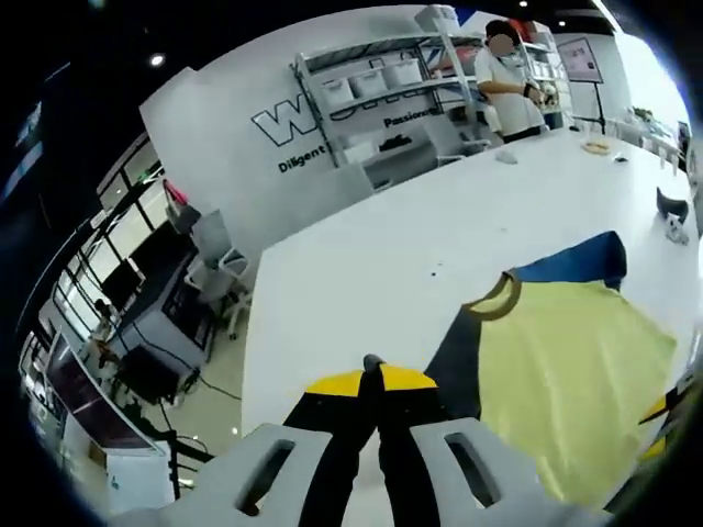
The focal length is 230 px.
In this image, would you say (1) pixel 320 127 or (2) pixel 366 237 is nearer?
(2) pixel 366 237

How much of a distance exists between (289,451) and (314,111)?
2.665m

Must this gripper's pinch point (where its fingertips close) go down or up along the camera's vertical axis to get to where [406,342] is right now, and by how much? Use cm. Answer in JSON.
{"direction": "down", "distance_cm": 8.5}

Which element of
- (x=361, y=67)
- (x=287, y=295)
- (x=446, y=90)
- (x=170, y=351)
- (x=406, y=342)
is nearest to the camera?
(x=406, y=342)

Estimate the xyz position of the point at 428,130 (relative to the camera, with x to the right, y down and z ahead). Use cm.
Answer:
(64.7, -119.5, 178.1)

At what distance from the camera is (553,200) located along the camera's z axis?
19.55 inches

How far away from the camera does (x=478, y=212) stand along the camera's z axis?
1.962 feet

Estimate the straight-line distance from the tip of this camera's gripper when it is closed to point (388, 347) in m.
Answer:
0.284

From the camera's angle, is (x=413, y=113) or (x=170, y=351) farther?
(x=413, y=113)

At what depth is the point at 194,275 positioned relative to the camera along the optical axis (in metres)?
1.749

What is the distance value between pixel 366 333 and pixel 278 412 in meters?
0.228

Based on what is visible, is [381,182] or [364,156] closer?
[364,156]

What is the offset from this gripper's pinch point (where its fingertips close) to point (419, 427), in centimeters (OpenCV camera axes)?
(2.1, -0.2, -6.9)

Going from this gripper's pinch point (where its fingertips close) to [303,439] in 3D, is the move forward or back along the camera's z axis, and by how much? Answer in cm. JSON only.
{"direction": "back", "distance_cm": 7.3}

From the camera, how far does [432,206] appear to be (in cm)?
71.8

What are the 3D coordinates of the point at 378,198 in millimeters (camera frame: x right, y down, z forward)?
(90, -273, 953)

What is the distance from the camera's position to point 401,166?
226.9 centimetres

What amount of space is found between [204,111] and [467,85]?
275.8 cm

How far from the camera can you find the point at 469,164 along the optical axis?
918mm

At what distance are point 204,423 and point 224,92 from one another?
3067mm

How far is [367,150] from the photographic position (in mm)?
1904

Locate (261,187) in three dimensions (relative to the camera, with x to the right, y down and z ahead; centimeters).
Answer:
(-103.1, -82.4, 229.2)

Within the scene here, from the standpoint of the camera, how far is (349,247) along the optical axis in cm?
70.8

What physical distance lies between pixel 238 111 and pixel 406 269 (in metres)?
2.489

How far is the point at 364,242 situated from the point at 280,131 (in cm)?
211.3

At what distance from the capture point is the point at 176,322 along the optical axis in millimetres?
1445

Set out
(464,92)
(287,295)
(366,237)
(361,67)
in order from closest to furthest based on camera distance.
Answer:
(287,295)
(366,237)
(464,92)
(361,67)
